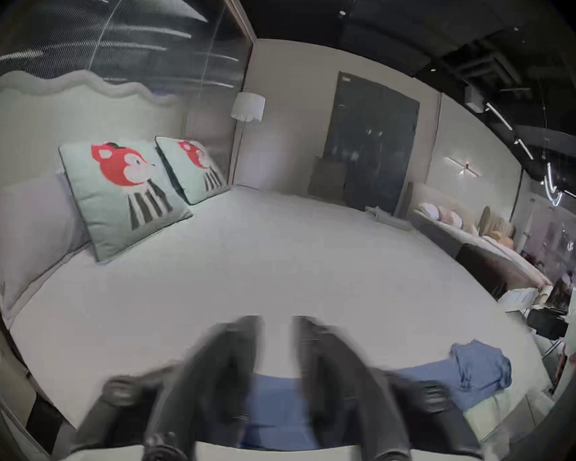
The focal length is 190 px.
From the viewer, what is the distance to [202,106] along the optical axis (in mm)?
1509

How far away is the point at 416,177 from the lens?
2.724 meters

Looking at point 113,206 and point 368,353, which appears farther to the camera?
point 113,206

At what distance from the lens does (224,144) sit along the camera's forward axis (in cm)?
231.4

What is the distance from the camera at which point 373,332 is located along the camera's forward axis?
328 mm

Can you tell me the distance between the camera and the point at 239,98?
1.766m

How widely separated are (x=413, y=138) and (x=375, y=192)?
46.02 inches

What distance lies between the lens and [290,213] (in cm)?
95.3

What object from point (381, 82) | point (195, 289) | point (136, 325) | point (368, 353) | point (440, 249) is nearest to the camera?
point (136, 325)

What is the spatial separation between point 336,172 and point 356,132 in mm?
1160

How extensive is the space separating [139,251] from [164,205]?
186 millimetres

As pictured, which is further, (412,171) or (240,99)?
(412,171)

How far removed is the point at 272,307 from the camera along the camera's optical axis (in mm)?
356

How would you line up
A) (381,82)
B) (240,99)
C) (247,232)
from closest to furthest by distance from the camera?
(247,232) → (240,99) → (381,82)

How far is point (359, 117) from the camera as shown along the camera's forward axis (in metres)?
2.472

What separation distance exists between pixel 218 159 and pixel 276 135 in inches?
37.83

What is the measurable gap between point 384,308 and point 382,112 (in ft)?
10.204

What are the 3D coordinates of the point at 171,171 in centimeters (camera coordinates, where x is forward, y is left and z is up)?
(79.3, 56.6, 29.7)

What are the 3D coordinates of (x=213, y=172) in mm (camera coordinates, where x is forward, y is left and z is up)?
(1014, 426, 336)

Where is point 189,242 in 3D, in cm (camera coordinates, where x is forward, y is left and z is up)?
(51.1, 29.0, -3.5)

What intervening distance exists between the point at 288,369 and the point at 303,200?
114.1 centimetres

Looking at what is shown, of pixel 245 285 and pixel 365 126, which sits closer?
pixel 245 285

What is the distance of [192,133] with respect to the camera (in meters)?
1.496
